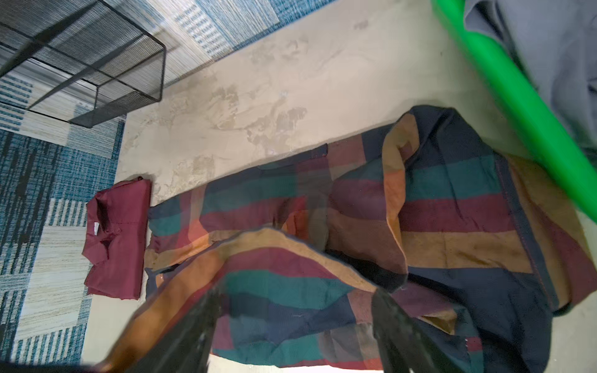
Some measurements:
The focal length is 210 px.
Which is nearer to us in this shot, the surface at (442, 159) or the maroon shirt located at (115, 235)?
surface at (442, 159)

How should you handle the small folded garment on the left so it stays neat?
Support it from underneath and keep it level so that the folds don't come undone.

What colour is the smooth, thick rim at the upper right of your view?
Bright green

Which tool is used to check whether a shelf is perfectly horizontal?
A spirit level

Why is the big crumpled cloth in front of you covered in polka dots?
It isn't polka-dotted; it has wide stripes in several colours.

